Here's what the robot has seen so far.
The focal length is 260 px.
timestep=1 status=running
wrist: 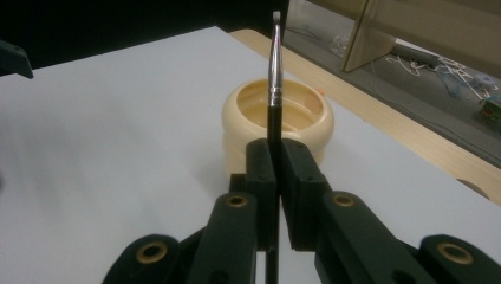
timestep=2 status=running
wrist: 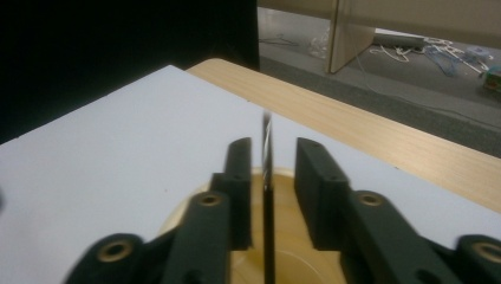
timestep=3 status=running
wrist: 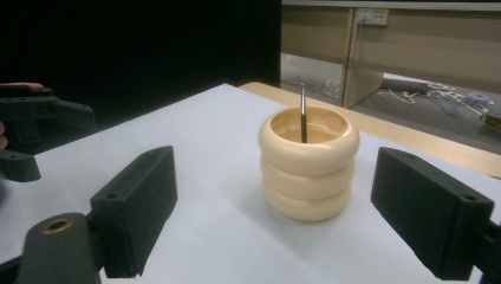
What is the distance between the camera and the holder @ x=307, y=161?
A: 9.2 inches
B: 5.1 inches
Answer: A: 9.2 inches
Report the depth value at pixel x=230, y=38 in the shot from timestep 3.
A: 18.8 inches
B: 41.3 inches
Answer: B: 41.3 inches
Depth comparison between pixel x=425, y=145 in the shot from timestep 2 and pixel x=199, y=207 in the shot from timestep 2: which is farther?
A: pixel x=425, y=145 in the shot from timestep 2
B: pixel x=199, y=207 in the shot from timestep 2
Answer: A: pixel x=425, y=145 in the shot from timestep 2
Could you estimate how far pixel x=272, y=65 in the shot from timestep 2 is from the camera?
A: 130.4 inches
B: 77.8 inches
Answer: B: 77.8 inches
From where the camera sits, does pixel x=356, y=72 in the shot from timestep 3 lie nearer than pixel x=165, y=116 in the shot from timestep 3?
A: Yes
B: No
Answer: B: No
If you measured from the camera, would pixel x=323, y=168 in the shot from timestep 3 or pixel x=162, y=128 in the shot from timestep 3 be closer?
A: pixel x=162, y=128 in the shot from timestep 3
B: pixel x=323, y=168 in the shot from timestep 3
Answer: B: pixel x=323, y=168 in the shot from timestep 3
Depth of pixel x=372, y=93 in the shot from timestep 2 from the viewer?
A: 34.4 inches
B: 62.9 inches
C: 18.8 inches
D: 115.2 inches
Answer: B: 62.9 inches
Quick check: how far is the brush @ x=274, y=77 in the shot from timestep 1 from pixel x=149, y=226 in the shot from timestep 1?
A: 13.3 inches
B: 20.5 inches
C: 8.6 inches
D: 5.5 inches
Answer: C: 8.6 inches
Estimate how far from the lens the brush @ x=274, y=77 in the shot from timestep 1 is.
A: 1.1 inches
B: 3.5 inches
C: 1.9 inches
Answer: B: 3.5 inches
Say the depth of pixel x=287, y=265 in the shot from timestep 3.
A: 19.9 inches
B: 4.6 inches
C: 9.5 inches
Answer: C: 9.5 inches
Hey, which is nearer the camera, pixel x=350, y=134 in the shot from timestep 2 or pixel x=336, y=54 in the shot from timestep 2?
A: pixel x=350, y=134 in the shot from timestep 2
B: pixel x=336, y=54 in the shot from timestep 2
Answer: A: pixel x=350, y=134 in the shot from timestep 2
